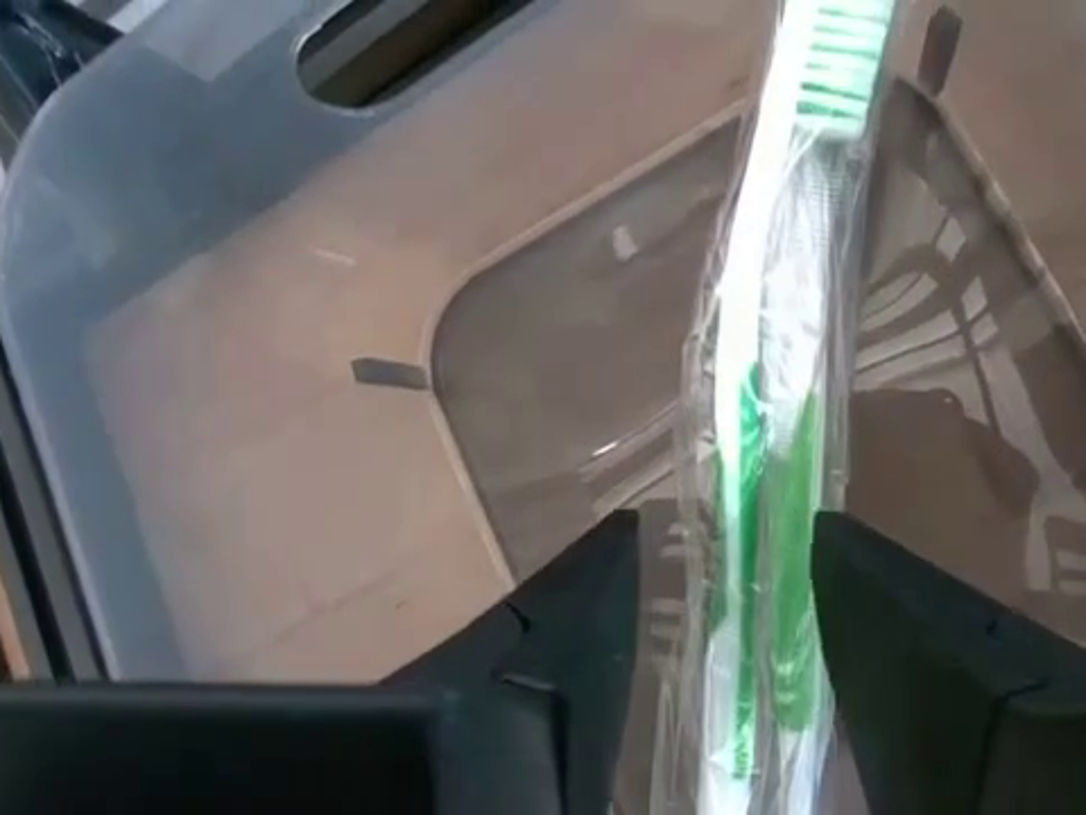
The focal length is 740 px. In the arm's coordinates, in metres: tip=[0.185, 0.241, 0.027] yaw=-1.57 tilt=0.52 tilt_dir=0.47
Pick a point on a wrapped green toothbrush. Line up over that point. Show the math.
Wrapped green toothbrush: pixel (781, 340)
Going straight down, the gripper lands at: (723, 542)
Error right in the image ≈ 0.009 m
Error up in the image ≈ 0.030 m
Image right, in the arm's axes = (cos(yaw), sin(yaw)) = (cos(-1.57), sin(-1.57)) = (0.001, -1.000)
Image up, in the arm's axes = (-sin(yaw), cos(yaw)) = (1.000, 0.001)
Move = error right · image right + error up · image up = 0.009 · (0.001, -1.000) + 0.030 · (1.000, 0.001) = (0.030, -0.009) m
Target = tip + move = (0.185, 0.241) + (0.030, -0.009) = (0.215, 0.232) m
Distance to move = √(0.030² + (-0.009)²) = 0.031 m
Lined up before the move (within 0.02 m)? 0.031 ≥ 0.02, so no
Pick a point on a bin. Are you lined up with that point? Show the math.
Bin: pixel (195, 453)
Going straight down, the gripper lands at: (723, 542)
Error right in the image ≈ -0.140 m
Error up in the image ≈ 0.017 m
Image right, in the arm's axes = (cos(yaw), sin(yaw)) = (cos(-1.57), sin(-1.57)) = (0.001, -1.000)
Image up, in the arm's axes = (-sin(yaw), cos(yaw)) = (1.000, 0.001)
Move = error right · image right + error up · image up = -0.140 · (0.001, -1.000) + 0.017 · (1.000, 0.001) = (0.017, 0.140) m
Target = tip + move = (0.185, 0.241) + (0.017, 0.140) = (0.202, 0.381) m
Distance to move = √(0.017² + 0.140²) = 0.141 m
Lined up (within 0.02 m)? 0.141 ≥ 0.02, so no
